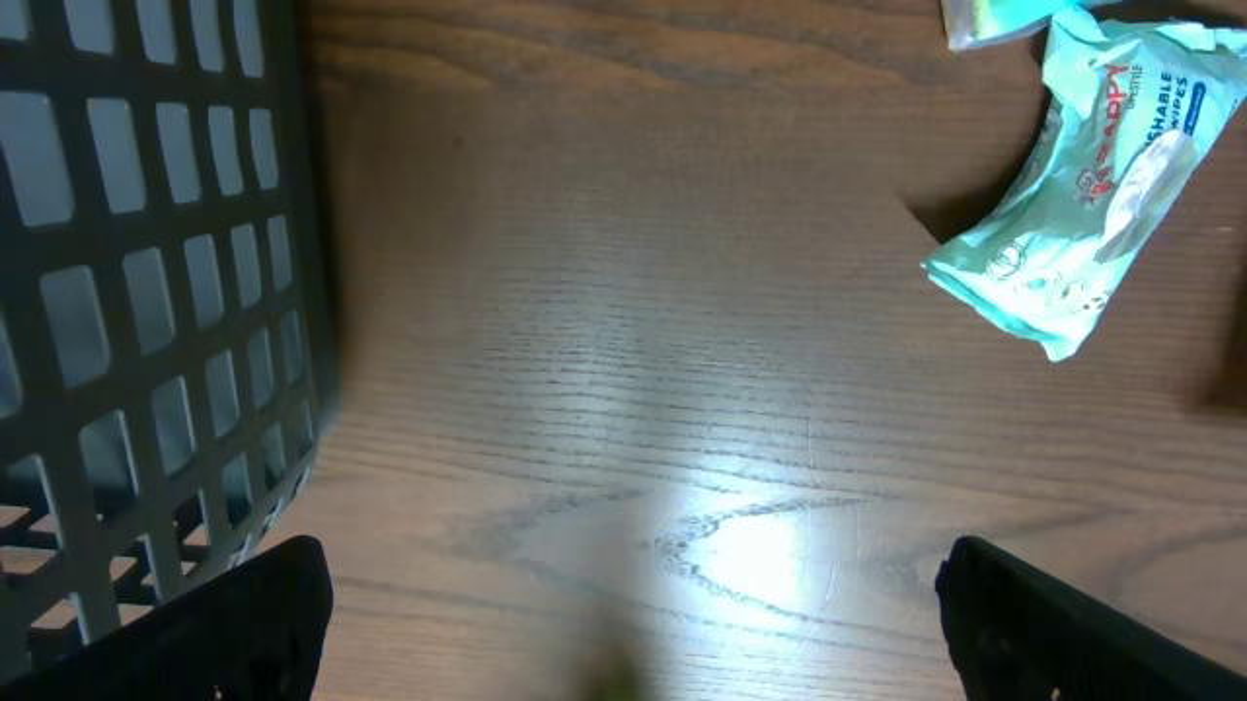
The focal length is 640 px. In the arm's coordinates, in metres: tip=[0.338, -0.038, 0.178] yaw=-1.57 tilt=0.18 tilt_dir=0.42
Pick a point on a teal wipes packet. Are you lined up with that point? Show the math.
Teal wipes packet: at (1144, 80)
Spot straight below the gripper: (658, 303)
Offset right in the picture ≈ 0.152 m
Offset up in the picture ≈ 0.086 m
Picture right, in the arm's axes = (cos(yaw), sin(yaw)) = (cos(-1.57), sin(-1.57)) = (0.001, -1.000)
Picture up, in the arm's axes = (-sin(yaw), cos(yaw)) = (1.000, 0.001)
Move = offset right × picture right + offset up × picture up = 0.152 × (0.001, -1.000) + 0.086 × (1.000, 0.001) = (0.086, -0.152) m
Target = tip + move = (0.338, -0.038) + (0.086, -0.152) = (0.424, -0.190) m
Distance to move = √(0.086² + (-0.152)²) = 0.175 m
Lined up (within 0.02 m)? 0.175 ≥ 0.02, so no
